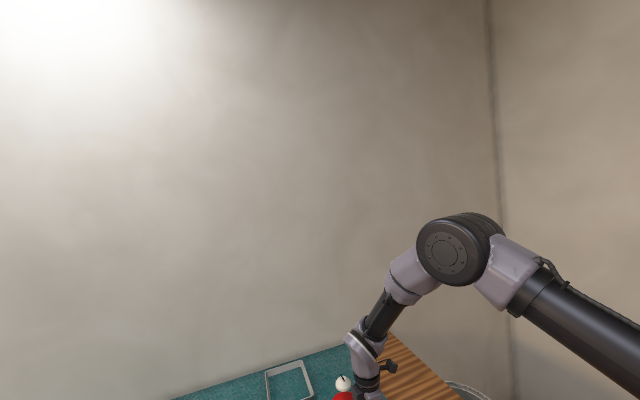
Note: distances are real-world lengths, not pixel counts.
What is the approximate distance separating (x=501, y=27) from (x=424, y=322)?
1788mm

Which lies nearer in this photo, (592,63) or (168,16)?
(168,16)

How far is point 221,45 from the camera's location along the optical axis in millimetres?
1022

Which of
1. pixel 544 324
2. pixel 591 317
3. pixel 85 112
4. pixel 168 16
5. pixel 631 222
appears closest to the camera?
pixel 591 317

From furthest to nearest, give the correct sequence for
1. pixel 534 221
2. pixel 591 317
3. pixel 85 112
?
pixel 534 221
pixel 85 112
pixel 591 317

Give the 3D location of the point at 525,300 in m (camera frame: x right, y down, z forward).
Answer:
(0.263, 0.129, 0.305)

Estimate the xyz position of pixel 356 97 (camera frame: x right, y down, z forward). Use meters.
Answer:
(0.186, -0.523, 1.217)

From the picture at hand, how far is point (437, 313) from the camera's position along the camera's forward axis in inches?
54.66

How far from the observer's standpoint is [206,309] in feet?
3.33

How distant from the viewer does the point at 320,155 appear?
1.16 m

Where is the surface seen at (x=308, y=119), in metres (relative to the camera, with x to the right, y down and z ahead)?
(-0.055, -0.385, 1.142)

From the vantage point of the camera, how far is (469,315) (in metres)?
1.46

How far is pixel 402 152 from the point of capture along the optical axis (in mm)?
1304

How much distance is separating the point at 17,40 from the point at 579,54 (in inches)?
89.82

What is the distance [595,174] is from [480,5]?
3.838ft

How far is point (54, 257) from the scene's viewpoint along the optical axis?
0.86 m

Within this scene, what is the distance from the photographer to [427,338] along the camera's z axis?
136.8cm

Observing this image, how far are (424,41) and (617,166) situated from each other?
1073mm

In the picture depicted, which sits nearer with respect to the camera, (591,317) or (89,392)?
(591,317)

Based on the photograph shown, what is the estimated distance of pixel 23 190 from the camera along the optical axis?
0.83m

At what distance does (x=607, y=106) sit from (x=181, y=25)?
1859 millimetres

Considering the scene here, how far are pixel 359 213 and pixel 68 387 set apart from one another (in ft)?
4.38

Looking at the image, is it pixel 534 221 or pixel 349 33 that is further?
pixel 534 221
